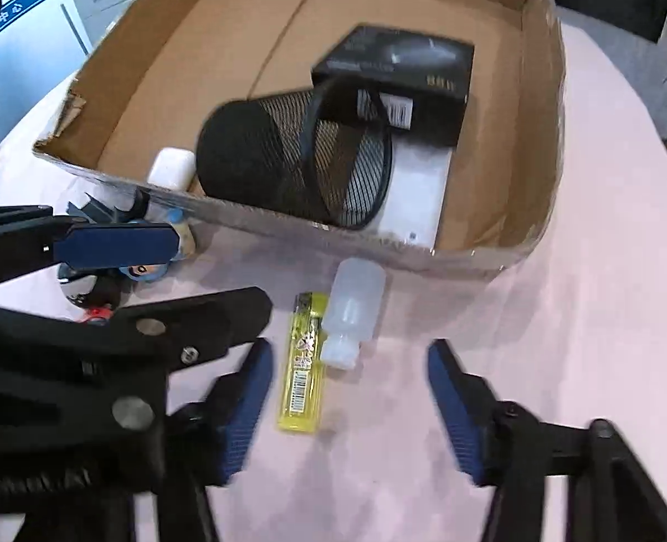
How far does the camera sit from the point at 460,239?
214 mm, roughly.
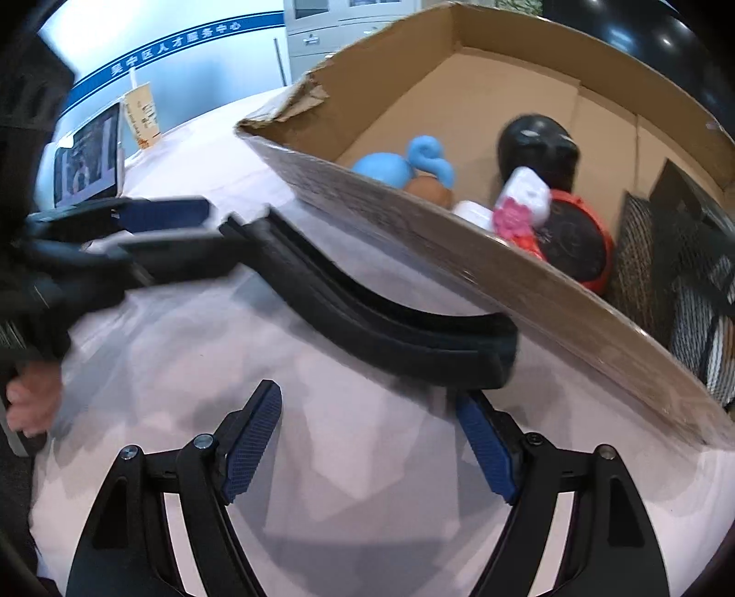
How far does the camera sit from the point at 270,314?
165 mm, roughly.
